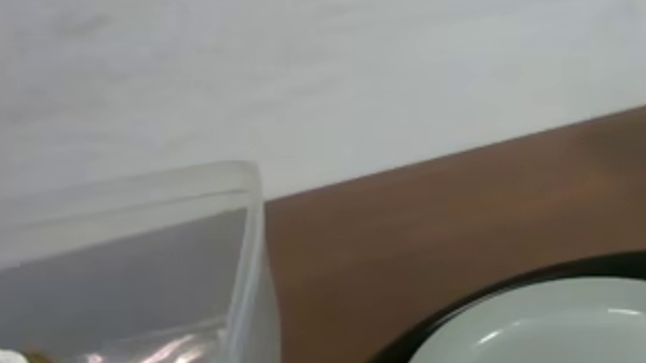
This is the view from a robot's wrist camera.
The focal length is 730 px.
Operator: Measure the straight-line distance from point 390,297 to point 611,119. (Unit: centimeters)
Robot: roughly 33 cm
Operator: What depth would a depth sensor at the camera report for point 611,119, in centimeters?
Robot: roughly 66 cm
Operator: Is point 399,103 or is point 382,317 the farther one from the camera?
Robot: point 399,103
Operator: How far away does point 390,297 sit from the point where this was shot, in centimeters?
Robot: roughly 47 cm
Operator: Using depth, how far is point 186,234 from point 382,317, in centimeters?
Robot: roughly 13 cm
